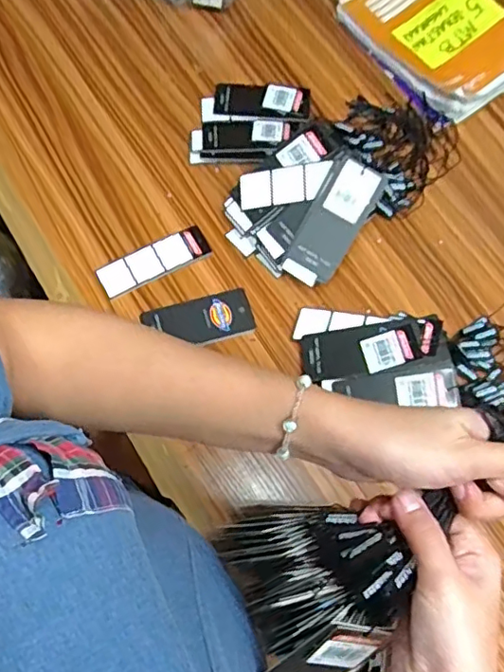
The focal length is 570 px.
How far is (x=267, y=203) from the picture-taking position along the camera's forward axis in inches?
24.53

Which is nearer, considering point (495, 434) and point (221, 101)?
point (495, 434)

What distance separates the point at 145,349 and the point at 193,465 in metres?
0.238

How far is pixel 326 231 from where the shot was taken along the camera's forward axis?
1.965ft

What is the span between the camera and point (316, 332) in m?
0.587

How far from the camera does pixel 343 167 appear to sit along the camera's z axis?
0.606m

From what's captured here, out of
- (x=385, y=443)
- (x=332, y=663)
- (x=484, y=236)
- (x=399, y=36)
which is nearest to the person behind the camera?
(x=385, y=443)

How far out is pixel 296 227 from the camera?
61.2cm

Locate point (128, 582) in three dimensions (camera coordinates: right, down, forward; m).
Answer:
(-0.051, 0.101, 0.217)

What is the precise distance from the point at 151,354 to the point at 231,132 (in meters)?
0.446

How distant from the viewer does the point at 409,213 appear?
0.674 meters

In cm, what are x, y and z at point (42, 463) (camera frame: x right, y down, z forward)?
(-8.2, 5.0, 21.1)

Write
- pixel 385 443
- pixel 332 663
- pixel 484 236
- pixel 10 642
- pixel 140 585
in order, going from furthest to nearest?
pixel 484 236
pixel 332 663
pixel 385 443
pixel 140 585
pixel 10 642

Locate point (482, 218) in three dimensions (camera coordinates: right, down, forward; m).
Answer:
(0.248, -0.119, 0.680)

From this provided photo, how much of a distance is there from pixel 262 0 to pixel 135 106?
0.219 metres

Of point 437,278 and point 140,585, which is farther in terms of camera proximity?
point 437,278

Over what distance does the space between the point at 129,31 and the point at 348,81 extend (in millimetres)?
280

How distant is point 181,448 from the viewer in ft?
1.762

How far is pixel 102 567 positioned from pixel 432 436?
178 millimetres

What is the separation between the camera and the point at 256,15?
31.00 inches

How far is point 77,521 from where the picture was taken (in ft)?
0.682

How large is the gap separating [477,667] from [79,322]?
274mm
